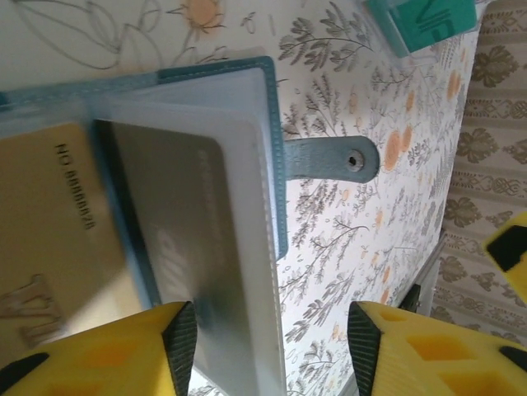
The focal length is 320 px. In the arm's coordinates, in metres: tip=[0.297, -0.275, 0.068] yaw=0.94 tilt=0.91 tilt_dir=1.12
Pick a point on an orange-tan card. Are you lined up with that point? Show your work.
Orange-tan card: at (49, 223)
Going straight down, the gripper lands at: (164, 261)
Error right in the picture ~ -0.039 m
Error up in the picture ~ 0.031 m
Picture right, in the arm's axes = (cos(yaw), sin(yaw)) = (cos(0.94), sin(0.94)) = (0.590, 0.808)
Picture up, in the arm's axes = (-sin(yaw), cos(yaw)) = (-0.808, 0.590)
Move = error right * picture right + error up * picture up = -0.039 * (0.590, 0.808) + 0.031 * (-0.808, 0.590) = (-0.048, -0.013) m
Target = tip + move = (0.297, -0.275) + (-0.048, -0.013) = (0.249, -0.288) m
Distance to move = sqrt((-0.048)**2 + (-0.013)**2) = 0.050 m
Lined up (within 0.02 m)? 0.050 >= 0.02, so no
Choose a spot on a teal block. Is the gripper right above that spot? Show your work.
Teal block: at (420, 20)
Going straight down, the gripper lands at: (164, 261)
Error right in the picture ~ 0.192 m
Error up in the picture ~ 0.108 m
Picture right, in the arm's axes = (cos(yaw), sin(yaw)) = (cos(0.94), sin(0.94)) = (0.590, 0.808)
Picture up, in the arm's axes = (-sin(yaw), cos(yaw)) = (-0.808, 0.590)
Move = error right * picture right + error up * picture up = 0.192 * (0.590, 0.808) + 0.108 * (-0.808, 0.590) = (0.026, 0.219) m
Target = tip + move = (0.297, -0.275) + (0.026, 0.219) = (0.323, -0.056) m
Distance to move = sqrt(0.026**2 + 0.219**2) = 0.221 m
Lined up (within 0.02 m)? 0.221 >= 0.02, so no
